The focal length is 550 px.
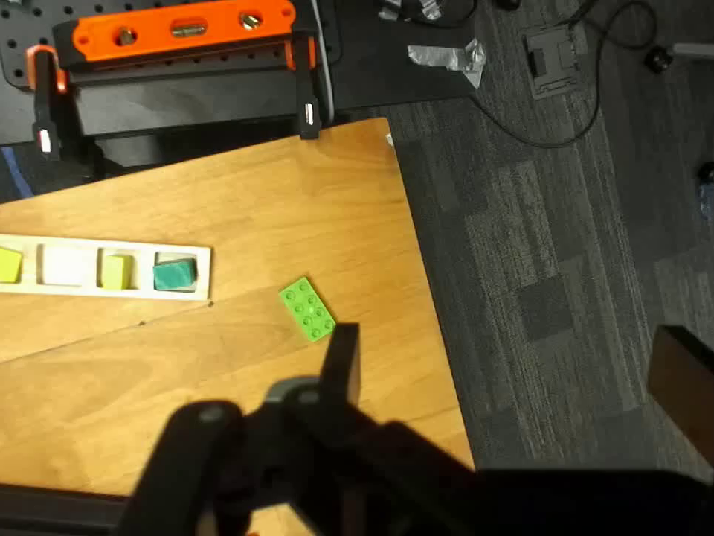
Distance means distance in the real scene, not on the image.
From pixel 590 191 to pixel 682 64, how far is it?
0.482 m

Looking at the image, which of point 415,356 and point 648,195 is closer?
point 415,356

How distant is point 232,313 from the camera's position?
1.897 feet

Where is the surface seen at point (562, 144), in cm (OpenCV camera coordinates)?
(59.6, -35.7, 153.8)

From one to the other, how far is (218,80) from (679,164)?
1550 millimetres

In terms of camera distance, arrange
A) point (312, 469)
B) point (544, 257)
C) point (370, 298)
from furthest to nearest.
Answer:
point (544, 257) → point (370, 298) → point (312, 469)

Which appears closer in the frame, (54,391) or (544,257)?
(54,391)

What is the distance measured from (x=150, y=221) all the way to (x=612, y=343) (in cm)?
148.5

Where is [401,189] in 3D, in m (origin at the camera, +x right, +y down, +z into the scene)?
(0.049, -0.085, 0.588)

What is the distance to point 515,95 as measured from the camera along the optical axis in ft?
4.935

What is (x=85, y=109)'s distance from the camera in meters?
0.534

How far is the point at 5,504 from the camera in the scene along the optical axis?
0.550 metres

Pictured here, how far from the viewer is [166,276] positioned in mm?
535

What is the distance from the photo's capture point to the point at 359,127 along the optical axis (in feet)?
1.880

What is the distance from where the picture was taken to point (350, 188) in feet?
1.901

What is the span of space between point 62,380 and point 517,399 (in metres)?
1.315

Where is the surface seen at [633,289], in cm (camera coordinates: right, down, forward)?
(85.4, 6.6, 161.9)

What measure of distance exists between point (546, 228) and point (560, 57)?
0.484 metres

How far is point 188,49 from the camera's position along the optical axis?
509 millimetres

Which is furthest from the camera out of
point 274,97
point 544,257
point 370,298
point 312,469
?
point 544,257

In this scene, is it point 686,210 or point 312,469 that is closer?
point 312,469

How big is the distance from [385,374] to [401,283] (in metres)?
0.103

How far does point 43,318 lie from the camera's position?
55.3cm
